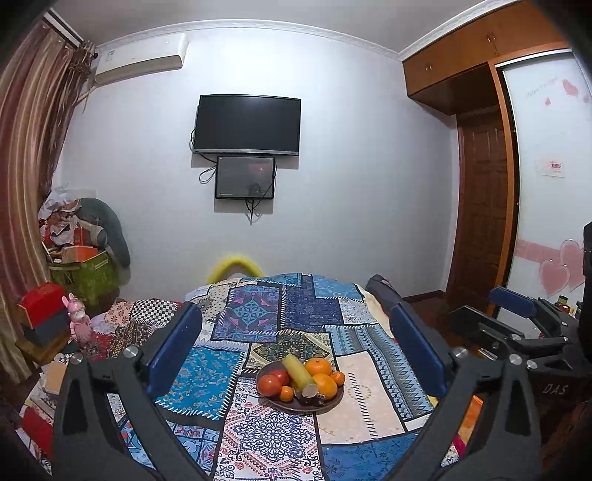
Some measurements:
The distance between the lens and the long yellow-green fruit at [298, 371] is 0.401 metres.
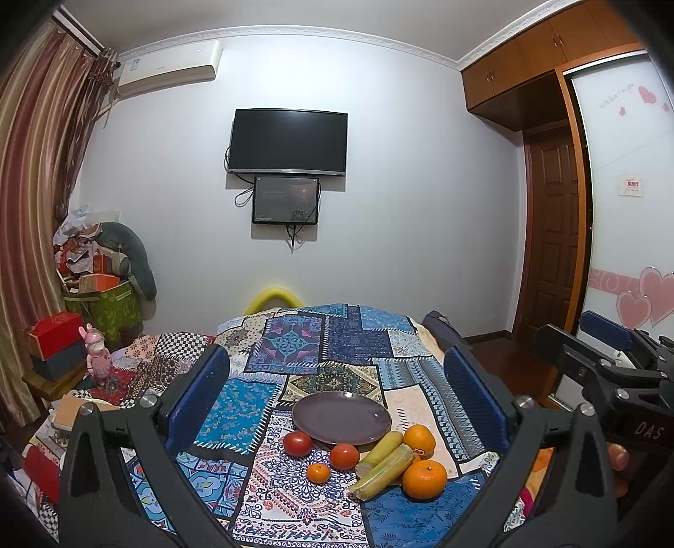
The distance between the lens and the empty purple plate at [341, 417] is 0.458 metres.
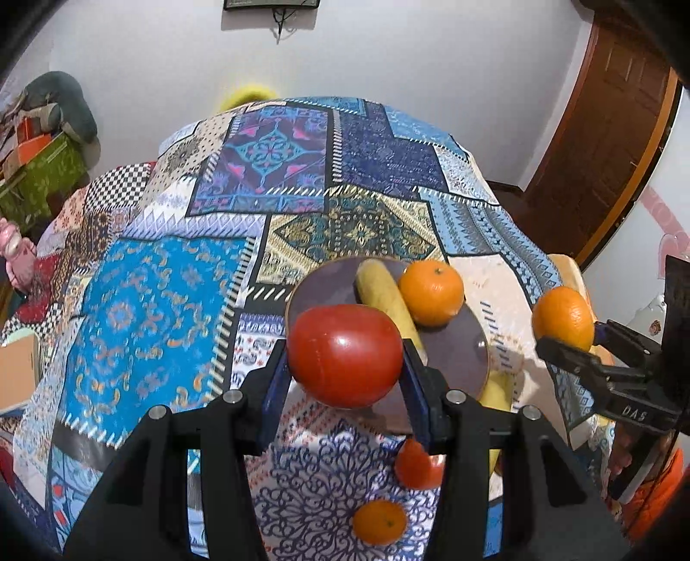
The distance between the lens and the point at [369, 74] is 1.015 metres.
